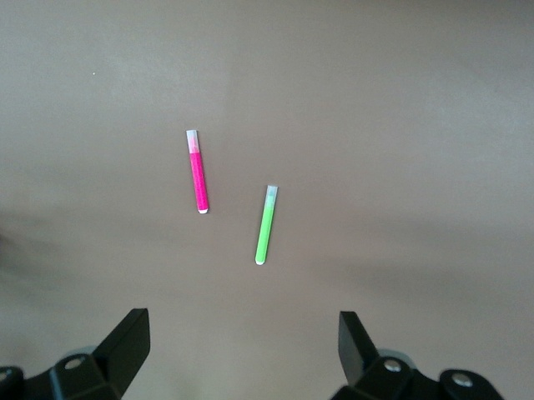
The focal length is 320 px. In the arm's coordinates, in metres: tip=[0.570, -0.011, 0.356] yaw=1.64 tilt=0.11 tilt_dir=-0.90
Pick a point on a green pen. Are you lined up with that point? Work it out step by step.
Green pen: at (271, 189)
Where the gripper would land: (279, 199)
Gap right in the picture ≈ -0.013 m
Gap up in the picture ≈ 0.017 m
Picture right, in the arm's axes = (cos(yaw), sin(yaw)) = (cos(1.64), sin(1.64)) = (-0.069, 0.998)
Picture up, in the arm's axes = (-sin(yaw), cos(yaw)) = (-0.998, -0.069)
Move = gap right × picture right + gap up × picture up = -0.013 × (-0.069, 0.998) + 0.017 × (-0.998, -0.069) = (-0.016, -0.014) m
Target = tip + move = (0.570, -0.011) + (-0.016, -0.014) = (0.554, -0.025) m
Distance to move = √((-0.016)² + (-0.014)²) = 0.021 m
Lined up (within 0.02 m)? 0.021 ≥ 0.02, so no
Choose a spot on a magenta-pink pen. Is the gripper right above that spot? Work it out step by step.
Magenta-pink pen: at (198, 182)
Where the gripper would land: (279, 199)
Gap right in the picture ≈ -0.127 m
Gap up in the picture ≈ 0.028 m
Picture right, in the arm's axes = (cos(yaw), sin(yaw)) = (cos(1.64), sin(1.64)) = (-0.069, 0.998)
Picture up, in the arm's axes = (-sin(yaw), cos(yaw)) = (-0.998, -0.069)
Move = gap right × picture right + gap up × picture up = -0.127 × (-0.069, 0.998) + 0.028 × (-0.998, -0.069) = (-0.019, -0.129) m
Target = tip + move = (0.570, -0.011) + (-0.019, -0.129) = (0.551, -0.140) m
Distance to move = √((-0.019)² + (-0.129)²) = 0.130 m
Lined up (within 0.02 m)? 0.130 ≥ 0.02, so no
